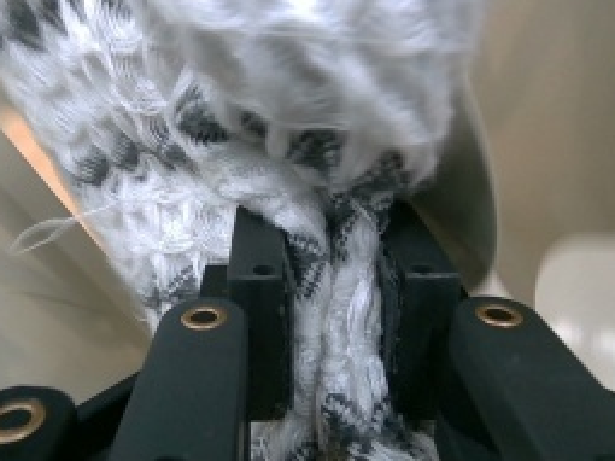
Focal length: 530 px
Input: Pixel (155, 370) — depth? [millimeters]
Output: 64
Input: If I'm looking through this camera, how far away is pixel (312, 353)? [millimeters]
Output: 89
Input: Find the distance between the cloth at (256, 95) and the camera. [millimeters]
Output: 87
